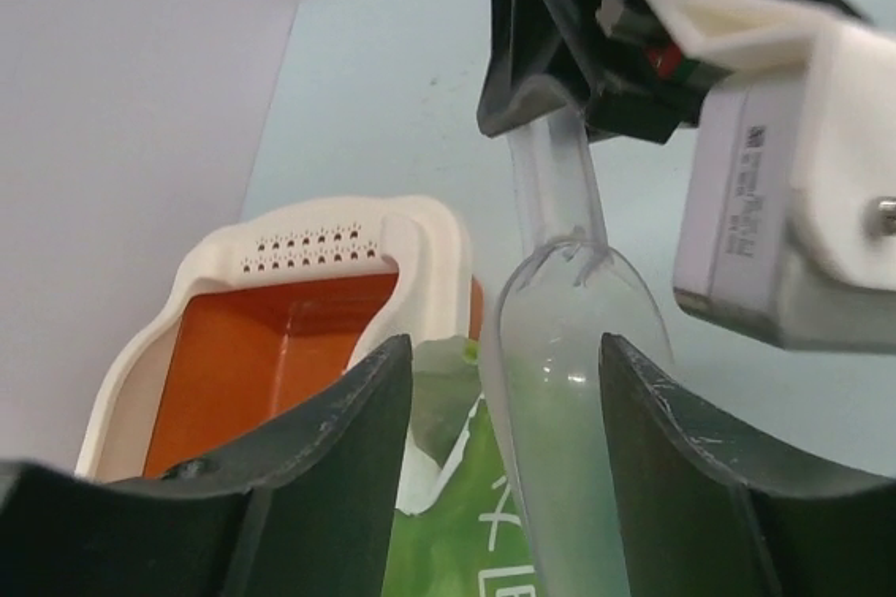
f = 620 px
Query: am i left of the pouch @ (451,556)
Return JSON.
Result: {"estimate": false}
